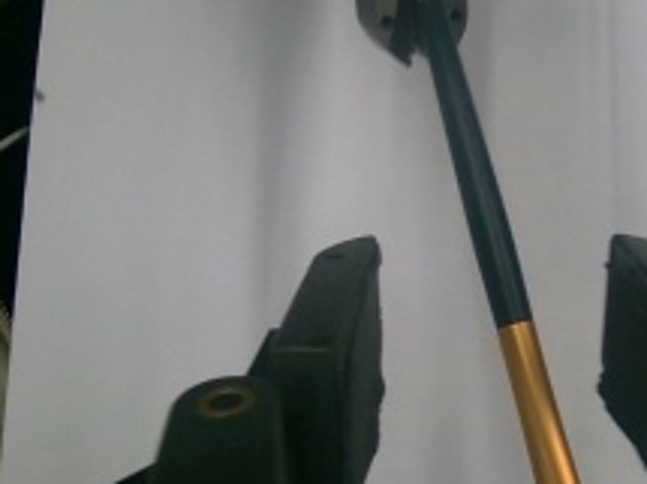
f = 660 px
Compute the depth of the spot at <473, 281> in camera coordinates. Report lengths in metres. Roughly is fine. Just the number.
0.22
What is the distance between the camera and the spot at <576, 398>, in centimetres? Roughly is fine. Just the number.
21
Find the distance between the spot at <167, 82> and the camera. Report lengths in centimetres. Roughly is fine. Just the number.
22
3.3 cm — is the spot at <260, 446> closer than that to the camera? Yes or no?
no
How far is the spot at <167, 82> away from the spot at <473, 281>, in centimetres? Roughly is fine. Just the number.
12
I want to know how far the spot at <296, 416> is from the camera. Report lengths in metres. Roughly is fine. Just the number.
0.07
